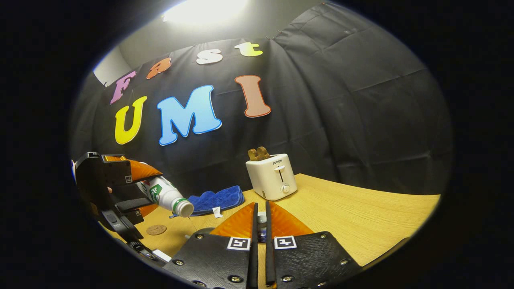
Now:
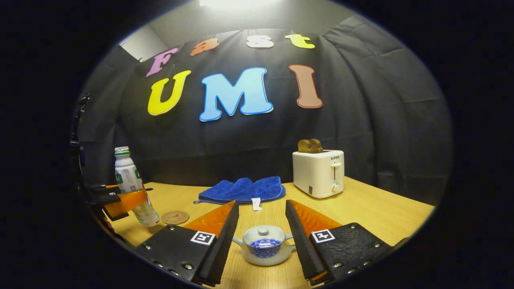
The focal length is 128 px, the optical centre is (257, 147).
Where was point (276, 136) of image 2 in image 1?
[228, 149]
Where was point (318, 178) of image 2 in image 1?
[265, 183]
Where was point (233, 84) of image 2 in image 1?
[184, 106]
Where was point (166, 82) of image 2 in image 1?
[127, 110]
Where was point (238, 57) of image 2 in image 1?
[188, 77]
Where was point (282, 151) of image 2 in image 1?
[238, 162]
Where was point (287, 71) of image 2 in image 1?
[233, 84]
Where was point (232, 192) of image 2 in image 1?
[197, 204]
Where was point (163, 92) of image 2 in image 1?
[126, 120]
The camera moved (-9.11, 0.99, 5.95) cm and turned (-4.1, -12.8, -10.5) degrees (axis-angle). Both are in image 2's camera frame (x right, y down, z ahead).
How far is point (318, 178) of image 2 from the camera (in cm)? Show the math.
Same point in image 1: (265, 183)
Lens distortion: too large to triangulate
Depth by eye ~ 36.4 cm
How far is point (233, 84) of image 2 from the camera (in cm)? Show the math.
Same point in image 1: (184, 106)
Lens distortion: too large to triangulate
Depth by eye ~ 65.4 cm
